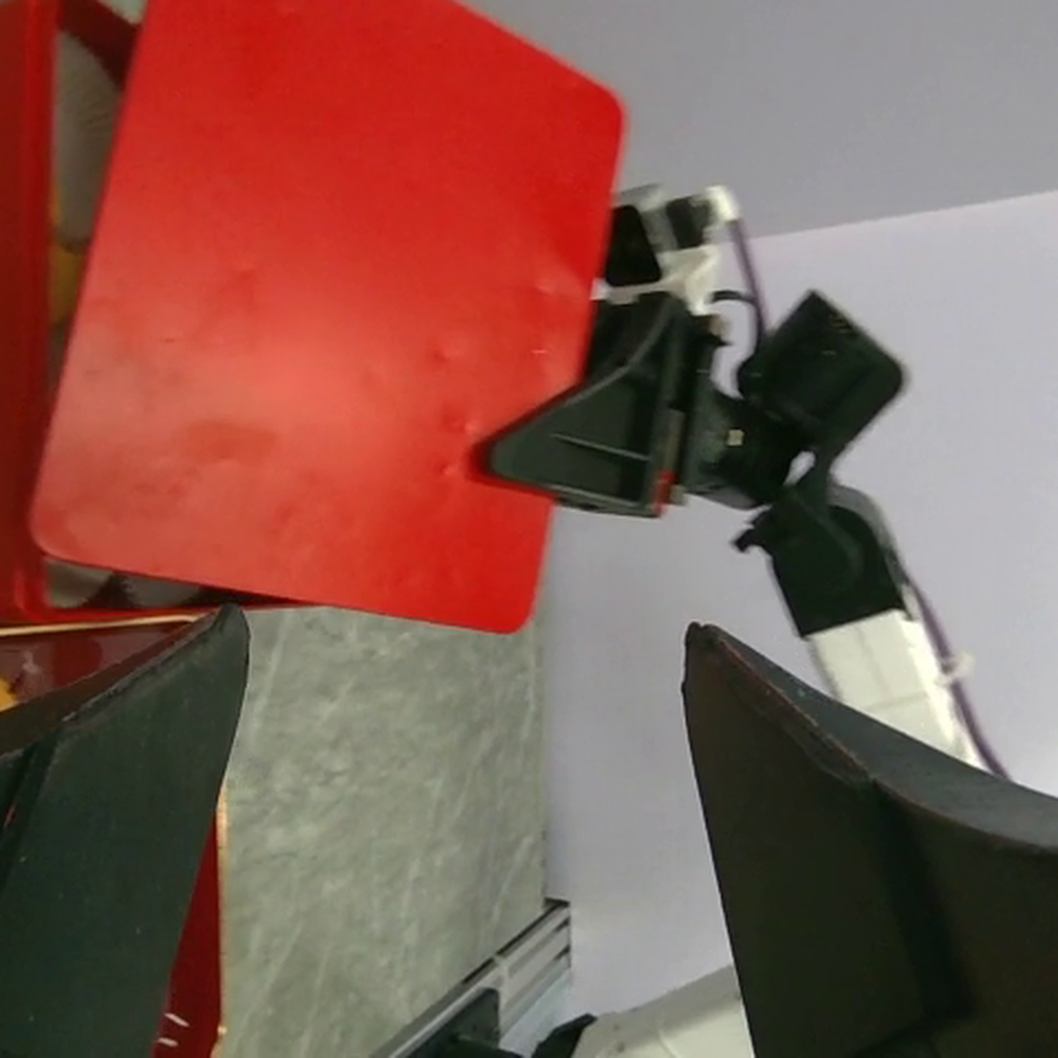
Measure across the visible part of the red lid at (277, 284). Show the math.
Real span ≈ 19.4 cm
Edge pixels: (93, 245), (584, 349)
Span in the image = √((584 - 93)² + (349 - 245)²) = 502 px
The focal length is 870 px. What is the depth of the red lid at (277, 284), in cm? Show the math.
Depth = focal length · real span / span in the image = 870 · 19.4 / 502 = 33.6 cm
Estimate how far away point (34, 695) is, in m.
0.366
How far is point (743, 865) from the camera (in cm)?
11.3
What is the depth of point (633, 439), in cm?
38.7
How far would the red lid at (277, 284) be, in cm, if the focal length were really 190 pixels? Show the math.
Depth = focal length · real span / span in the image = 190 · 19.4 / 502 = 7.3 cm
